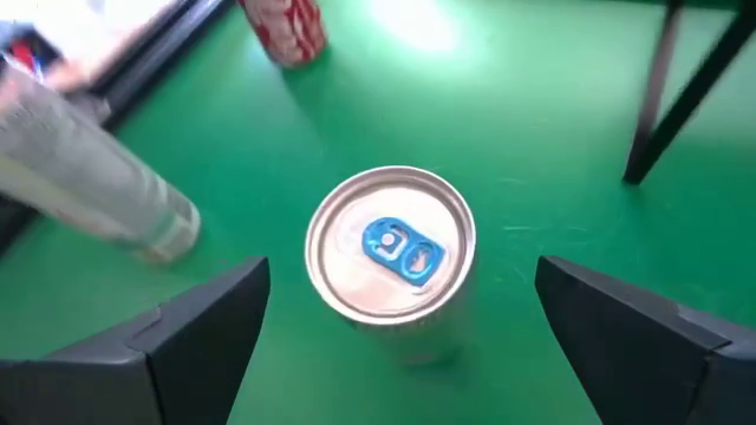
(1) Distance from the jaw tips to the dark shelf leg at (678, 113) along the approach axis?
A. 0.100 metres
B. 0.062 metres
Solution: A. 0.100 metres
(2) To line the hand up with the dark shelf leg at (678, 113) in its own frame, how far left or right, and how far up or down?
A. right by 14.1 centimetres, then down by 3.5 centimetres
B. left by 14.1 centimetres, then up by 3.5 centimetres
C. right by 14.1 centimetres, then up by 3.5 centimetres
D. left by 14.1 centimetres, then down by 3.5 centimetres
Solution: C. right by 14.1 centimetres, then up by 3.5 centimetres
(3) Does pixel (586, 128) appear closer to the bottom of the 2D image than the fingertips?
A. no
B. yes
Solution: A. no
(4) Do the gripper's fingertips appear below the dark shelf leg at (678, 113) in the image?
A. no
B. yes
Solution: B. yes
